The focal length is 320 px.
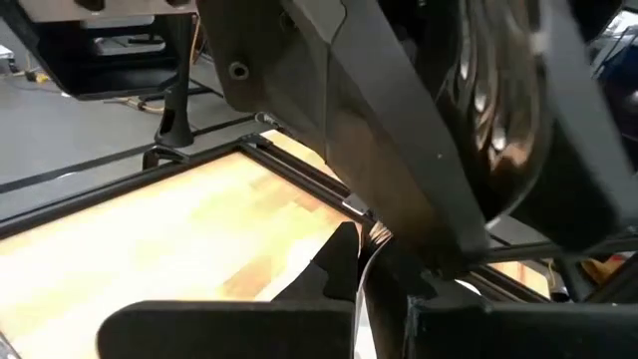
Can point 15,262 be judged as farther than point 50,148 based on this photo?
No

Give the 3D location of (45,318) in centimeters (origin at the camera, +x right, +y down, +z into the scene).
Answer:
(-30.0, 14.7, 34.7)

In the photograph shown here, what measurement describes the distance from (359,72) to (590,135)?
1.45 inches

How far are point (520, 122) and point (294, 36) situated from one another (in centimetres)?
5.3

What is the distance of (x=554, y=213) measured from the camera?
0.181 ft

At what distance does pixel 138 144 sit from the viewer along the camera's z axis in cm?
221.7

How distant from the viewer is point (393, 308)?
0.070 m

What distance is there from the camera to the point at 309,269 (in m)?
0.071

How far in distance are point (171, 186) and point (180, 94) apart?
1.862 m

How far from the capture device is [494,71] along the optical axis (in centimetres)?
6.1

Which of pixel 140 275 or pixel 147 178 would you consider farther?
pixel 147 178

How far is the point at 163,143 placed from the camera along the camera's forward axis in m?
2.326

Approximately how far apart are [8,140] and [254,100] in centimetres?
254.8

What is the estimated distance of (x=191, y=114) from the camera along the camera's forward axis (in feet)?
9.204

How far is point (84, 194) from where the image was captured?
48.9 centimetres

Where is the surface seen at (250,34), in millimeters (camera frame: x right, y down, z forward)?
(-18, -37, 80)

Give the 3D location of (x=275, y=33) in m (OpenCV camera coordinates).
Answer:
(-0.011, -0.037, 0.080)

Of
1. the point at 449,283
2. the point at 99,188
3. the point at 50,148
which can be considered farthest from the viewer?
the point at 50,148

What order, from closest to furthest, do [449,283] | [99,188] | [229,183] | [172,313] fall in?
[172,313] < [449,283] < [99,188] < [229,183]

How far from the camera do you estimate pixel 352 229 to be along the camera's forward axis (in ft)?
0.322

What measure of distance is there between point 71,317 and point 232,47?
0.417 m

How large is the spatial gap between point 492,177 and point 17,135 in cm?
265.7

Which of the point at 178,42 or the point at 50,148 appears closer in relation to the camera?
the point at 178,42
